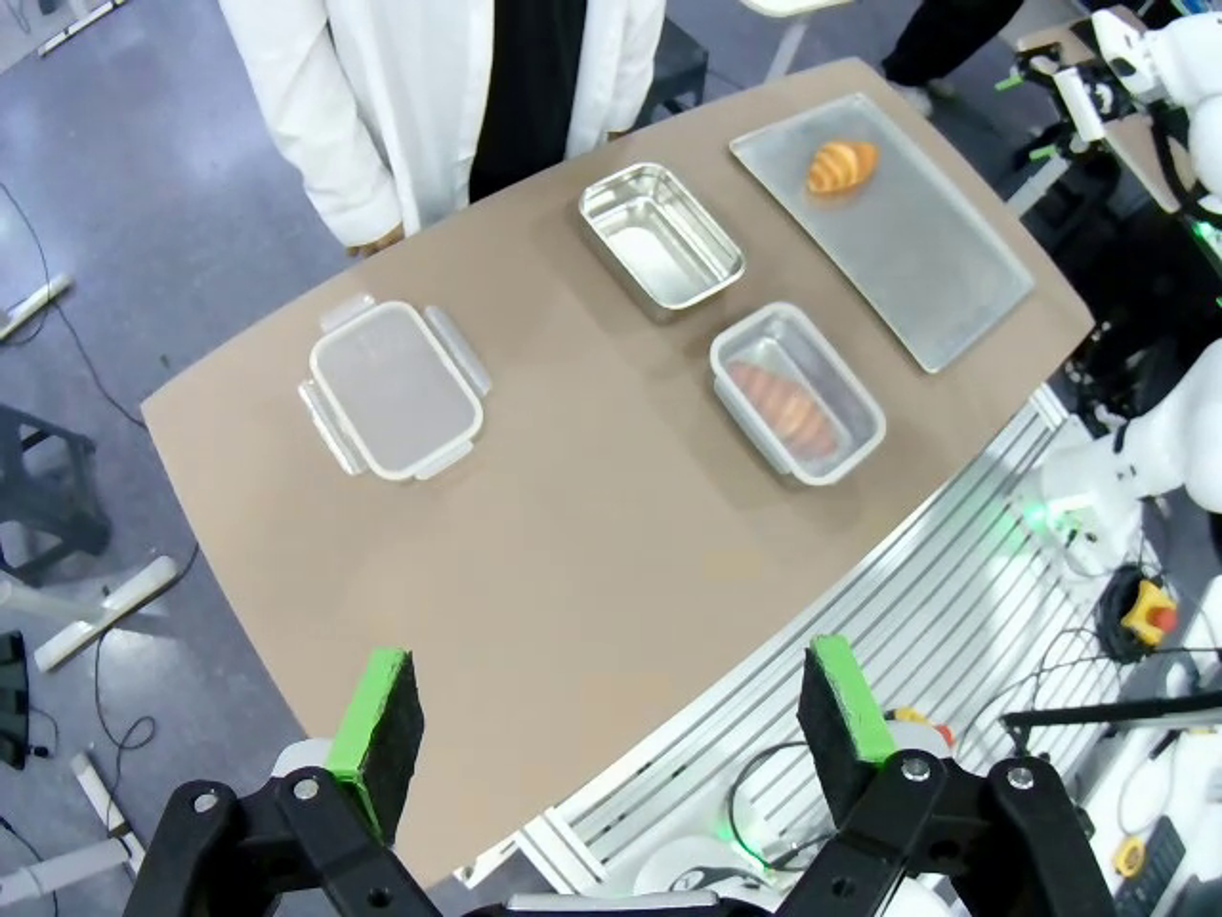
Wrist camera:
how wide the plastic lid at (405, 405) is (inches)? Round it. 5 in
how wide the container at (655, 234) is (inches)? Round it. 7 in
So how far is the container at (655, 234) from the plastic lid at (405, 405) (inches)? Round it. 14 in
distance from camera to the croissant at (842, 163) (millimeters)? 837 mm
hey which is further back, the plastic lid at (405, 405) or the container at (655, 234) the container
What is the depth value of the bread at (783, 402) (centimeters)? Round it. 75 cm
